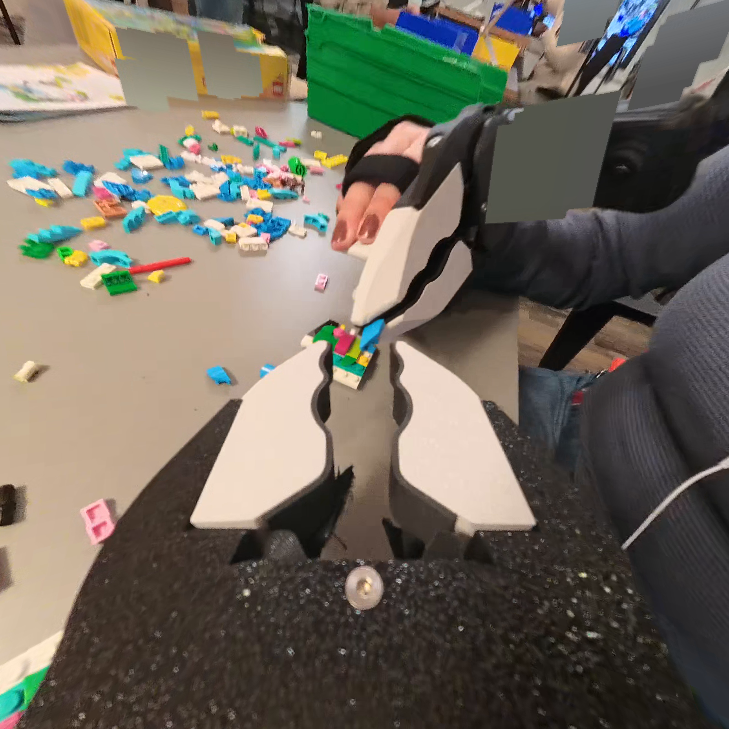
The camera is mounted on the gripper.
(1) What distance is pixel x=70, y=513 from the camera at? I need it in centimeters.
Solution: 13.2 cm from the camera.
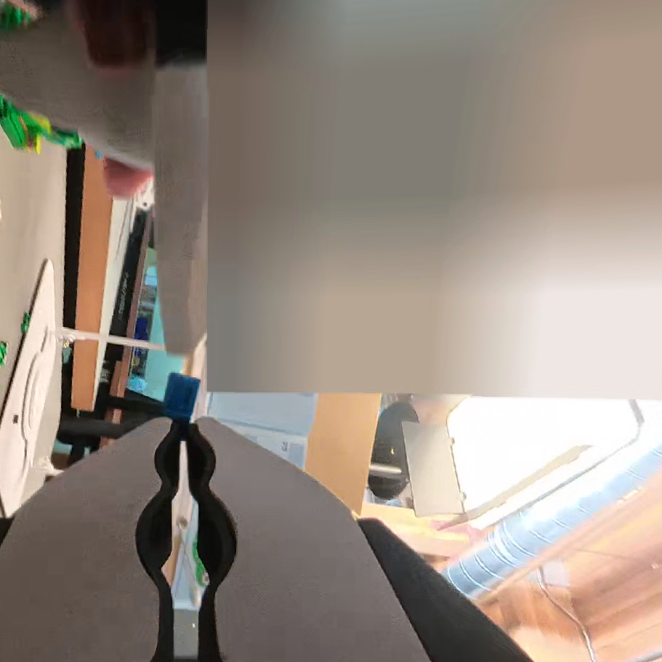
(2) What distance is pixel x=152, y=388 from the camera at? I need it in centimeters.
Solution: 331.3 cm from the camera.
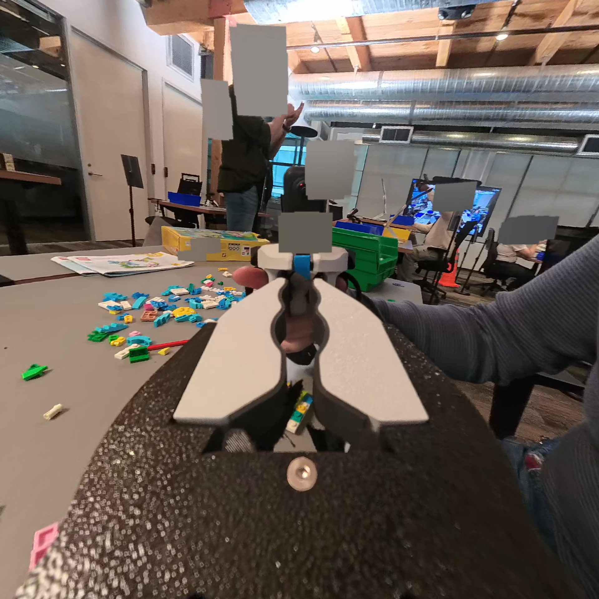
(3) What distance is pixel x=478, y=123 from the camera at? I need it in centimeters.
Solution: 424.9 cm from the camera.
